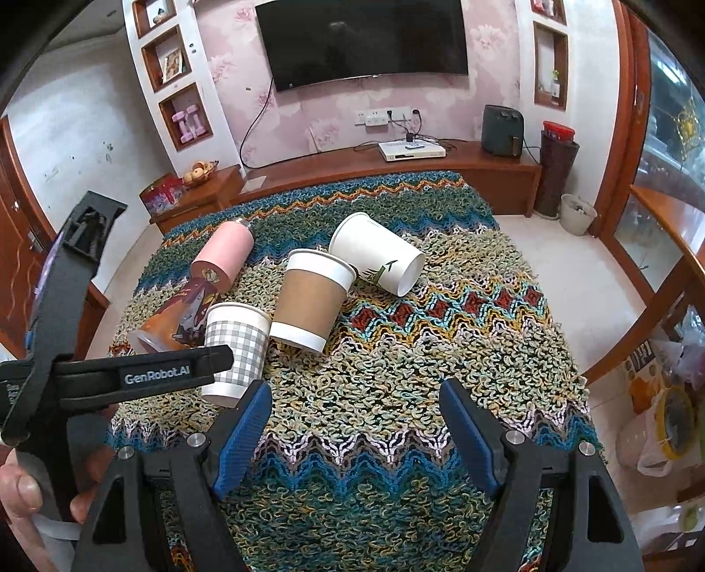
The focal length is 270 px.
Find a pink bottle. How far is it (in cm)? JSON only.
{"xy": [225, 258], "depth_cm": 31.6}
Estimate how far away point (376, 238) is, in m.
0.267
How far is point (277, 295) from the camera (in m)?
0.322
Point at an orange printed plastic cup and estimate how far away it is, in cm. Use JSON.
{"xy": [170, 324], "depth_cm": 23.4}
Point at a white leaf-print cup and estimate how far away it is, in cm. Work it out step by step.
Pixel: (377, 260)
Edge pixels: (361, 277), (391, 232)
Span in pixels = √((391 − 361)² + (277 − 232)²) = 54 px
True span ≈ 5.6 cm
Depth = focal length × true span / span in pixels = 270 × 5.6 / 54 = 28.0 cm
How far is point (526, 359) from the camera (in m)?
0.223
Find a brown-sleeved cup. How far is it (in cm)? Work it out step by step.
Pixel: (313, 297)
Edge pixels: (294, 346), (326, 253)
Span in pixels = √((326 − 294)² + (346 − 253)²) = 98 px
True span ≈ 8.6 cm
Depth = focal length × true span / span in pixels = 270 × 8.6 / 98 = 23.7 cm
